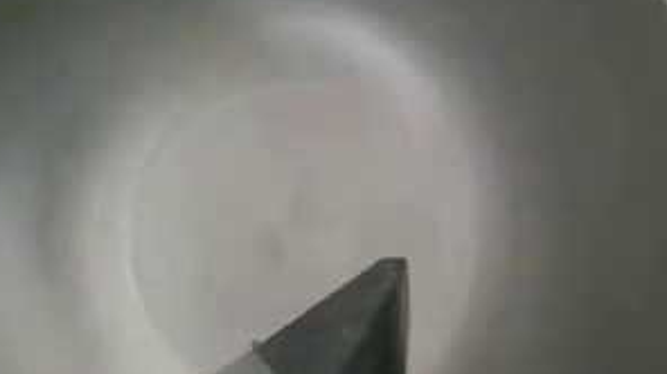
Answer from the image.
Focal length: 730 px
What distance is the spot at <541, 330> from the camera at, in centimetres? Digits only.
10.8
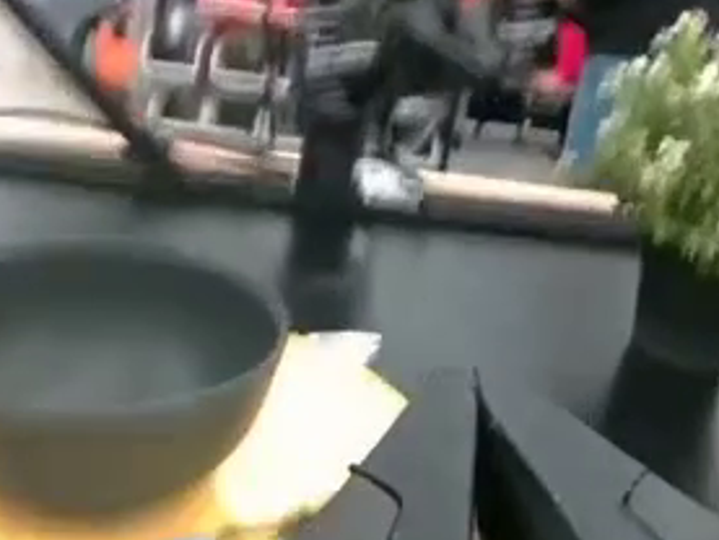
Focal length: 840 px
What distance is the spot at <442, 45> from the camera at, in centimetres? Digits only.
49.0
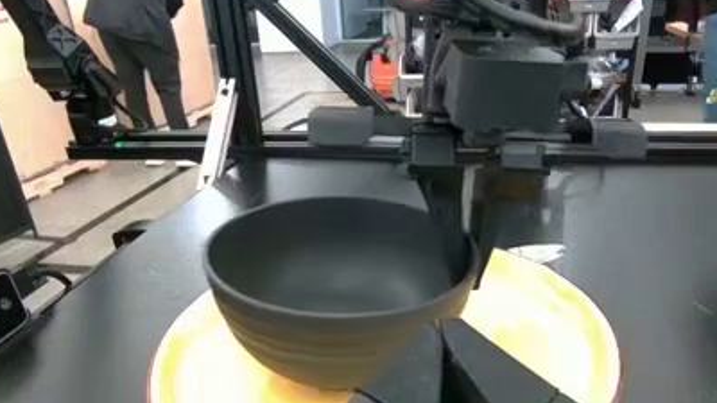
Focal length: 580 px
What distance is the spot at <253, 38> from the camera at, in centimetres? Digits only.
73.7
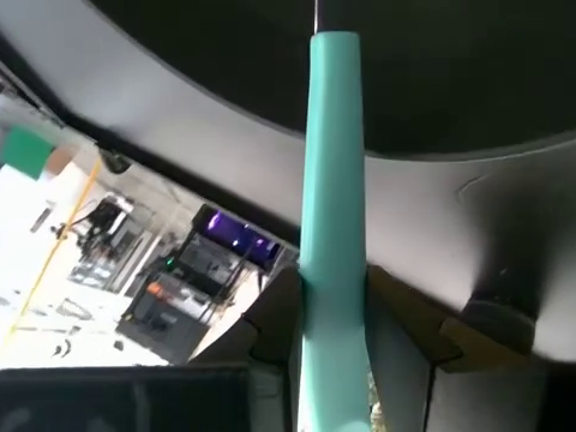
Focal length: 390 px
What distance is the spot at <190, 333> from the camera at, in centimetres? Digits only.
273.0
